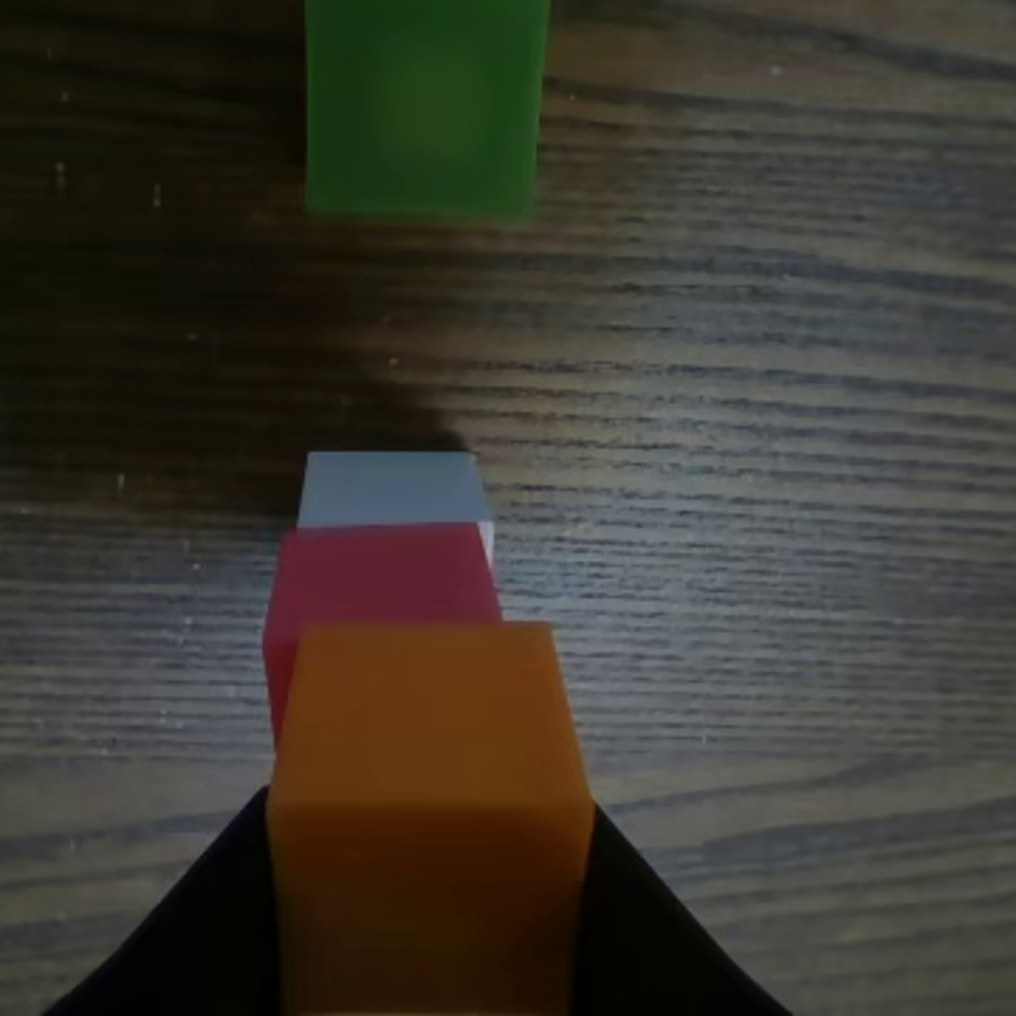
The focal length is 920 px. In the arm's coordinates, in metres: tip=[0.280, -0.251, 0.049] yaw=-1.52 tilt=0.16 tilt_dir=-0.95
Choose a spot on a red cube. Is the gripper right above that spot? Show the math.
Red cube: at (373, 588)
Where the gripper would land: (414, 848)
Error right in the image ≈ -0.003 m
Error up in the image ≈ 0.020 m
Image right, in the arm's axes = (cos(yaw), sin(yaw)) = (cos(-1.52), sin(-1.52)) = (0.051, -0.999)
Image up, in the arm's axes = (-sin(yaw), cos(yaw)) = (0.999, 0.051)
Move = error right · image right + error up · image up = -0.003 · (0.051, -0.999) + 0.020 · (0.999, 0.051) = (0.020, 0.004) m
New position = tip + move = (0.280, -0.251) + (0.020, 0.004) = (0.300, -0.247) m
Distance to move = √(0.020² + 0.004²) = 0.02040 m
Lined up (within 0.02 m)? 0.02040 ≥ 0.02, so no
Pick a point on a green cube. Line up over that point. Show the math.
Green cube: at (430, 103)
Where the gripper would land: (414, 848)
Error right in the image ≈ 0.005 m
Error up in the image ≈ 0.073 m
Image right, in the arm's axes = (cos(yaw), sin(yaw)) = (cos(-1.52), sin(-1.52)) = (0.051, -0.999)
Image up, in the arm's axes = (-sin(yaw), cos(yaw)) = (0.999, 0.051)
Move = error right · image right + error up · image up = 0.005 · (0.051, -0.999) + 0.073 · (0.999, 0.051) = (0.073, -0.001) m
New position = tip + move = (0.280, -0.251) + (0.073, -0.001) = (0.353, -0.252) m
Distance to move = √(0.073² + (-0.001)²) = 0.073 m
Already lined up (within 0.02 m)? 0.073 ≥ 0.02, so no
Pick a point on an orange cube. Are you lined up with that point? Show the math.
Orange cube: at (430, 805)
Where the gripper would land: (414, 848)
Error right in the image ≈ 0.001 m
Error up in the image ≈ 0.018 m
Image right, in the arm's axes = (cos(yaw), sin(yaw)) = (cos(-1.52), sin(-1.52)) = (0.051, -0.999)
Image up, in the arm's axes = (-sin(yaw), cos(yaw)) = (0.999, 0.051)
Move = error right · image right + error up · image up = 0.001 · (0.051, -0.999) + 0.018 · (0.999, 0.051) = (0.018, 0.000) m
New position = tip + move = (0.280, -0.251) + (0.018, 0.000) = (0.298, -0.251) m
Distance to move = √(0.018² + 0.000²) = 0.018 m
Lined up (within 0.02 m)? 0.018 < 0.02, so yes
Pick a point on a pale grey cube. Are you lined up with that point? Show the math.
Pale grey cube: at (393, 492)
Where the gripper would land: (414, 848)
Error right in the image ≈ 0.001 m
Error up in the image ≈ 0.023 m
Image right, in the arm's axes = (cos(yaw), sin(yaw)) = (cos(-1.52), sin(-1.52)) = (0.051, -0.999)
Image up, in the arm's axes = (-sin(yaw), cos(yaw)) = (0.999, 0.051)
Move = error right · image right + error up · image up = 0.001 · (0.051, -0.999) + 0.023 · (0.999, 0.051) = (0.023, 0.000) m
New position = tip + move = (0.280, -0.251) + (0.023, 0.000) = (0.303, -0.251) m
Distance to move = √(0.023² + 0.000²) = 0.023 m
Lined up (within 0.02 m)? 0.023 ≥ 0.02, so no
